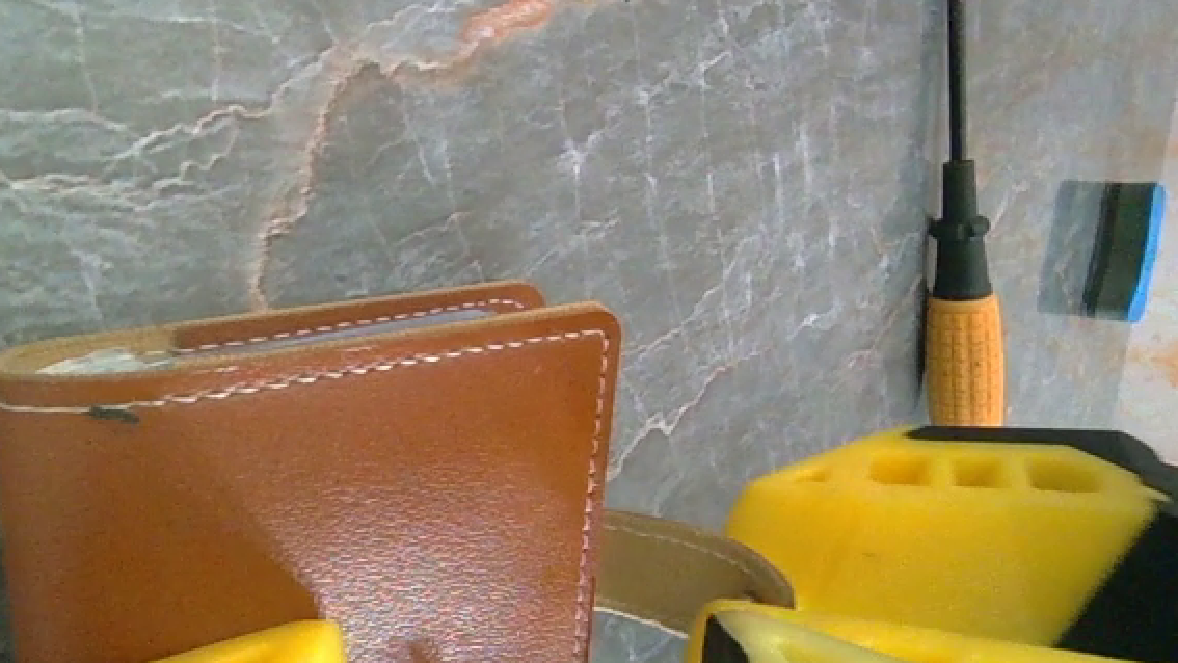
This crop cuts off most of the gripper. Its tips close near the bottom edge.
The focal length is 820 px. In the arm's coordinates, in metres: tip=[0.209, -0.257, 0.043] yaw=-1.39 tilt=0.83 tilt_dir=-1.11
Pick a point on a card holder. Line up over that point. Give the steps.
Card holder: at (306, 479)
Spot straight below the gripper: (441, 617)
Offset right in the picture ~ -0.016 m
Offset up in the picture ~ 0.023 m
Picture right, in the arm's axes = (cos(yaw), sin(yaw)) = (cos(-1.39), sin(-1.39)) = (0.180, -0.984)
Picture up, in the arm's axes = (-sin(yaw), cos(yaw)) = (0.984, 0.180)
Move = offset right * picture right + offset up * picture up = -0.016 * (0.180, -0.984) + 0.023 * (0.984, 0.180) = (0.020, 0.020) m
New position = tip + move = (0.209, -0.257) + (0.020, 0.020) = (0.229, -0.237) m
Distance to move = sqrt(0.020**2 + 0.020**2) = 0.028 m
Lined up before the move (within 0.02 m)? 0.028 >= 0.02, so no
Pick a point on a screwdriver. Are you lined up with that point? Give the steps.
Screwdriver: at (960, 271)
Spot straight below the gripper: (441, 617)
Offset right in the picture ~ 0.214 m
Offset up in the picture ~ 0.018 m
Picture right, in the arm's axes = (cos(yaw), sin(yaw)) = (cos(-1.39), sin(-1.39)) = (0.180, -0.984)
Picture up, in the arm's axes = (-sin(yaw), cos(yaw)) = (0.984, 0.180)
Move = offset right * picture right + offset up * picture up = 0.214 * (0.180, -0.984) + 0.018 * (0.984, 0.180) = (0.056, -0.207) m
New position = tip + move = (0.209, -0.257) + (0.056, -0.207) = (0.265, -0.464) m
Distance to move = sqrt(0.056**2 + (-0.207)**2) = 0.214 m
Lined up (within 0.02 m)? 0.214 >= 0.02, so no
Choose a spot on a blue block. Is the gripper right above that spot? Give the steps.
Blue block: at (1110, 246)
Spot straight below the gripper: (441, 617)
Offset right in the picture ~ 0.447 m
Offset up in the picture ~ 0.004 m
Picture right, in the arm's axes = (cos(yaw), sin(yaw)) = (cos(-1.39), sin(-1.39)) = (0.180, -0.984)
Picture up, in the arm's axes = (-sin(yaw), cos(yaw)) = (0.984, 0.180)
Move = offset right * picture right + offset up * picture up = 0.447 * (0.180, -0.984) + 0.004 * (0.984, 0.180) = (0.084, -0.439) m
New position = tip + move = (0.209, -0.257) + (0.084, -0.439) = (0.293, -0.696) m
Distance to move = sqrt(0.084**2 + (-0.439)**2) = 0.447 m
Lined up (within 0.02 m)? 0.447 >= 0.02, so no
